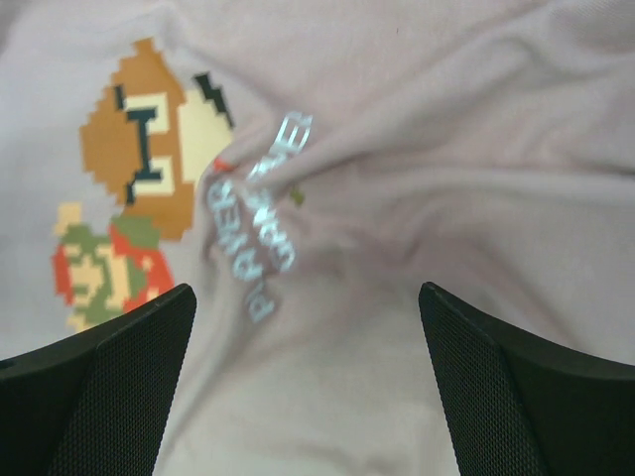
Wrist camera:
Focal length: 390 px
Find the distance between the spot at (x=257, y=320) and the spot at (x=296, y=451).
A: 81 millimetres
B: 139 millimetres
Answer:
A
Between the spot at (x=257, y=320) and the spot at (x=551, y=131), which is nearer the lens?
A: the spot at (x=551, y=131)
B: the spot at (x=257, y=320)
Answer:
A
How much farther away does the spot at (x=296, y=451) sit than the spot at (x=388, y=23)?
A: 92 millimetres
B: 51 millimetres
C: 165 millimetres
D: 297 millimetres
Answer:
B
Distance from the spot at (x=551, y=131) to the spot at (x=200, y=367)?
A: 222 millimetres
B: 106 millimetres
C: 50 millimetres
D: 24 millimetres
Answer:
A
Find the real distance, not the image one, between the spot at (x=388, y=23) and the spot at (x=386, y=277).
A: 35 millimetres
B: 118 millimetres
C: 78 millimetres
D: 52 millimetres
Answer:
B
